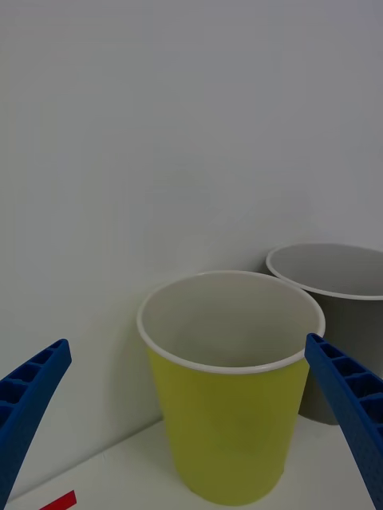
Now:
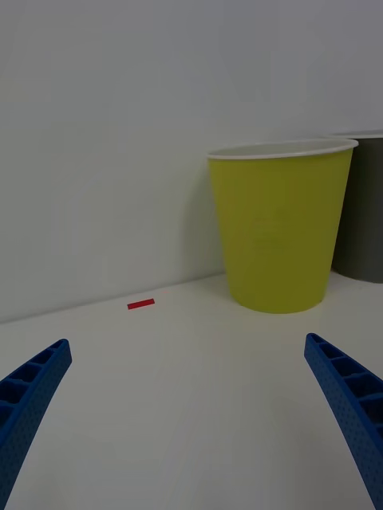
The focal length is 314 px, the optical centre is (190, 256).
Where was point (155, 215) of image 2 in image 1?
[73, 383]
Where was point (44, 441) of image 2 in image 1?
out of view
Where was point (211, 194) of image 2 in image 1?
[145, 341]
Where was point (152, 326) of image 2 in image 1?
out of view
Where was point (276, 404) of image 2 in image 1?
out of view
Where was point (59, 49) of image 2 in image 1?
out of view
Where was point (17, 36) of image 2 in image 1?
out of view
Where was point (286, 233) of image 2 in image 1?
[254, 437]
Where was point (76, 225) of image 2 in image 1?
out of view
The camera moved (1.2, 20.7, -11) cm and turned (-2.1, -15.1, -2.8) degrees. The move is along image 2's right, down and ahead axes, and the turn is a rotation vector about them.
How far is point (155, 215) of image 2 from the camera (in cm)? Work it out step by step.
In image 1: (73, 383)
Lens distortion: small
Without the rotation = (73, 383) rotated by (2.1, 15.1, 2.8) degrees = (156, 359)
Parallax in y = 359 − 215 = 144 px
Pixels from centre = 359 − 256 = 103 px
Depth = (focal length × move down − pixels from centre × move ahead) / parallax = (314 × 20.7 − 103 × (-11)) / 144 = (6499.8 − (-1133)) / 144 = 7632.8 / 144 = 53.0 cm
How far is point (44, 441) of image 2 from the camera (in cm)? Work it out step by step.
In image 1: out of view, so can't triangulate
Depth ≈ 30.8 cm
